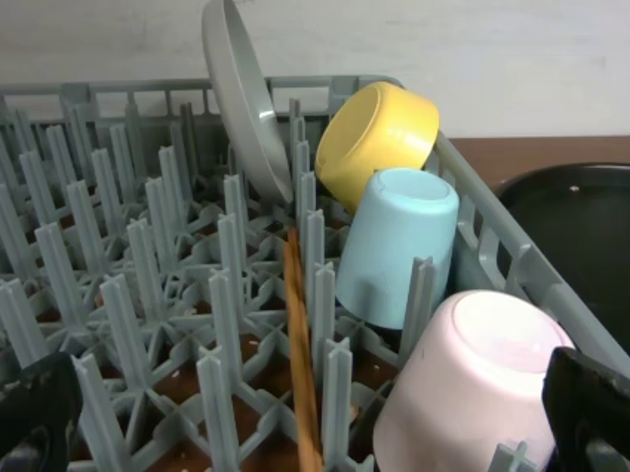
Q1. If the image were rotated by four quarter turns, would the pink-white cup at (464, 402) sit on the right or left?
A1. right

Q2. To look directly at the pink-white cup at (464, 402), should a person facing the camera head-on turn right or left?
A2. left

